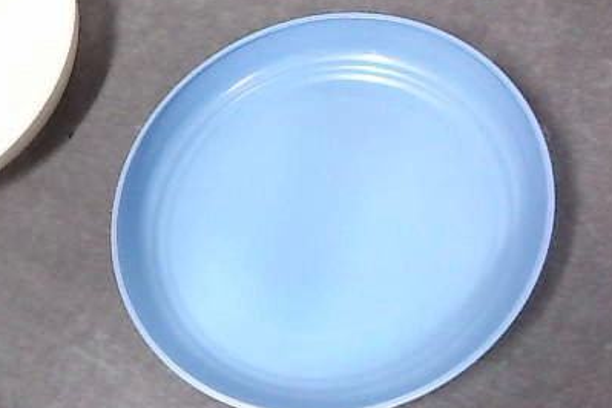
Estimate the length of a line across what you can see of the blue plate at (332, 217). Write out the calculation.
Real size ≈ 19.7 cm
Opposite edges: (114, 216), (552, 216)
Size in the image = 552 − 114 = 438 px
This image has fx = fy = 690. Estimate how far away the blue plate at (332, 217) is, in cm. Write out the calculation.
Distance from the camera = focal length × real size / size in the image = 690 × 19.7 / 438 = 31.0 cm
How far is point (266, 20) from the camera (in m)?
0.386
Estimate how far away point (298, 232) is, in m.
0.337
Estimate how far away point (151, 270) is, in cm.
34.2
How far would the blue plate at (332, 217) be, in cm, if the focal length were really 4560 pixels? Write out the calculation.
Distance from the camera = focal length × real size / size in the image = 4560 × 19.7 / 438 = 205.1 cm
